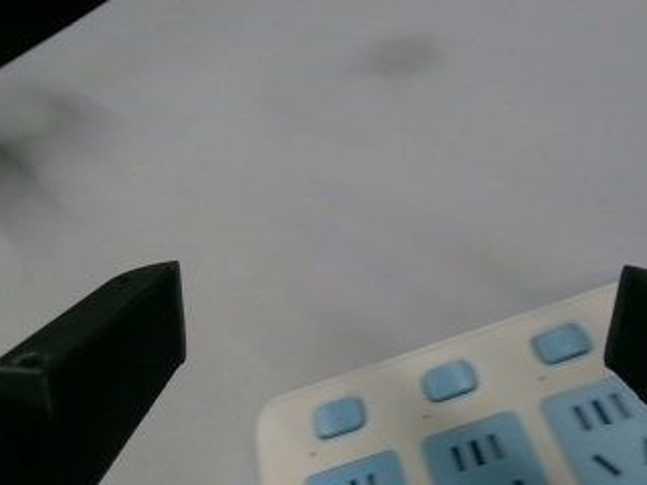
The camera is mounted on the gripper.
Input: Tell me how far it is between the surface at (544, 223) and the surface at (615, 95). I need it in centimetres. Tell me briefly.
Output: They're about 9.8 cm apart.
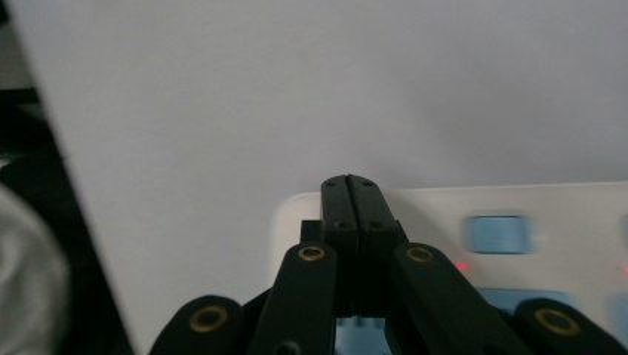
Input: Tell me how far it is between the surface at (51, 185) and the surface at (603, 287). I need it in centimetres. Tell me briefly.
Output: They're about 42.3 cm apart.
